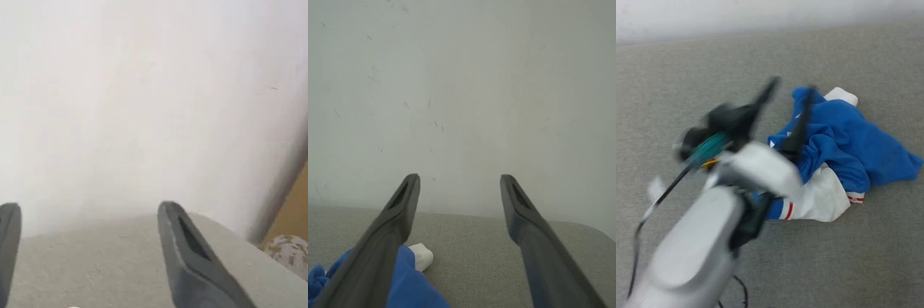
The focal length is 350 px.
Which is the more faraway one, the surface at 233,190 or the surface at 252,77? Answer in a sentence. Of the surface at 233,190 and the surface at 252,77, the one farther from the camera is the surface at 233,190.
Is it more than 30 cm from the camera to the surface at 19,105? Yes
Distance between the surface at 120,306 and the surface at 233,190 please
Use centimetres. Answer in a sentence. The direct distance between the surface at 120,306 and the surface at 233,190 works out to 61.4 cm.
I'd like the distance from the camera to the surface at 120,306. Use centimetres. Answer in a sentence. The distance between the lens and the surface at 120,306 is 35.7 cm.
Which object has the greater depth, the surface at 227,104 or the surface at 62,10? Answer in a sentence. Checking the surface at 227,104 against the surface at 62,10, the farther from the camera turns out to be the surface at 227,104.
